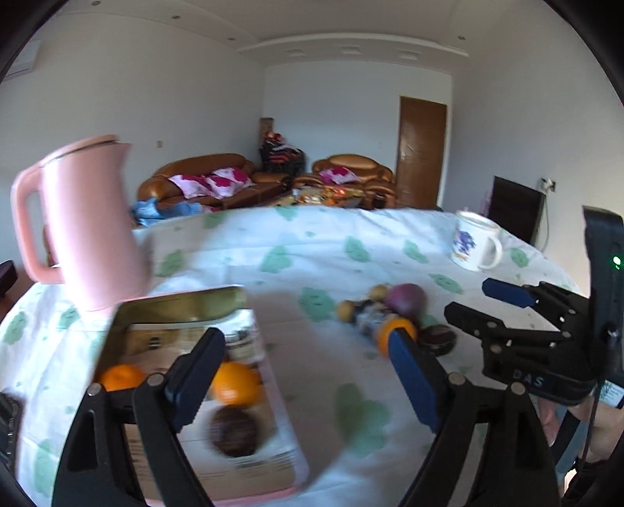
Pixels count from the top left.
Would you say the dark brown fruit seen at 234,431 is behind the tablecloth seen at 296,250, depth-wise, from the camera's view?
no
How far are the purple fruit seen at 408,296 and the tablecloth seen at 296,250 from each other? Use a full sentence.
The actual distance between the purple fruit seen at 408,296 and the tablecloth seen at 296,250 is close to 0.213 m.
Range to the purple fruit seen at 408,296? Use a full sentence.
Relative to the camera, the purple fruit seen at 408,296 sits at a depth of 0.237 m.
